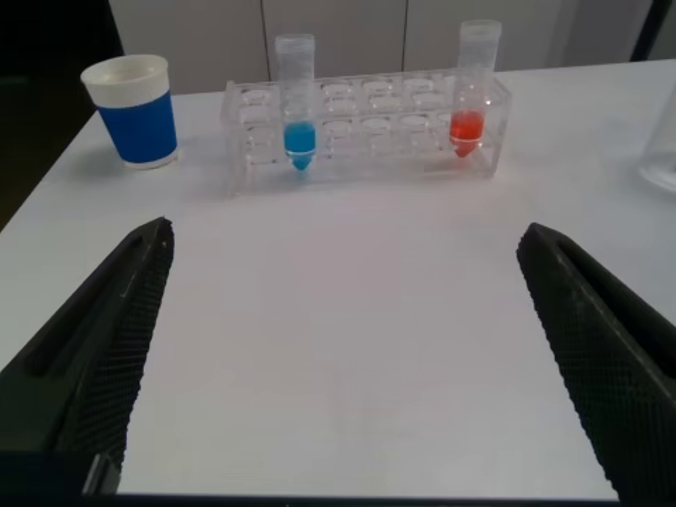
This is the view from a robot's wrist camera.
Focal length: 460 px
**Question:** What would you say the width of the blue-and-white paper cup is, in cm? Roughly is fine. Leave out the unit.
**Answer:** 6

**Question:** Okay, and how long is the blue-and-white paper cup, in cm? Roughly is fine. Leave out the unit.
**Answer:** 11

